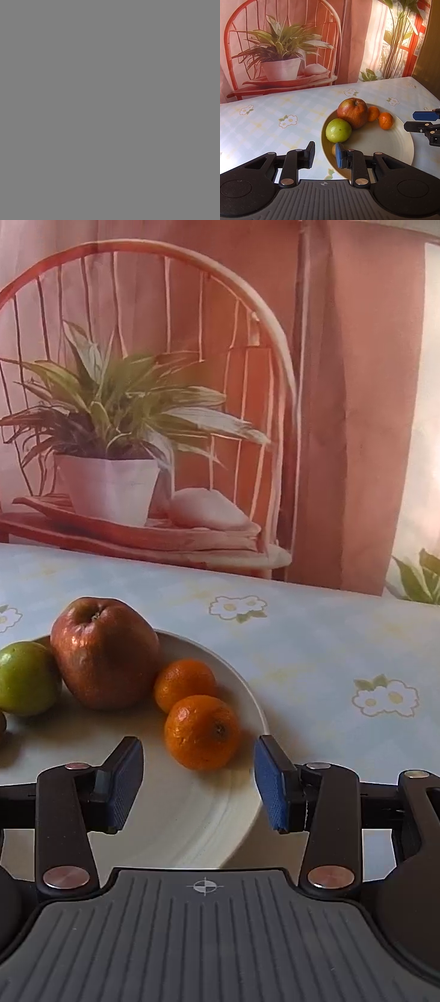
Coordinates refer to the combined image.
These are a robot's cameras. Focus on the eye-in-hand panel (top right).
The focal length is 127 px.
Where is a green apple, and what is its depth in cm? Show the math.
Location: (338, 130)
Endpoints: (326, 127), (350, 135)
Span in pixels = √((350 − 326)² + (135 − 127)²) = 25 px
Physical span ≈ 4.7 cm
Distance = focal length × physical span / span in pixels = 127 × 4.7 / 25 = 23.9 cm
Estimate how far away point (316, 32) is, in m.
0.351
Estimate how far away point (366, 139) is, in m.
0.253
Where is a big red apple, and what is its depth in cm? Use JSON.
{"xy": [353, 112], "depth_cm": 23.6}
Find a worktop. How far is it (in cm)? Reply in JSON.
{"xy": [259, 128], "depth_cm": 26.6}
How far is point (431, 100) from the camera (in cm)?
37.7
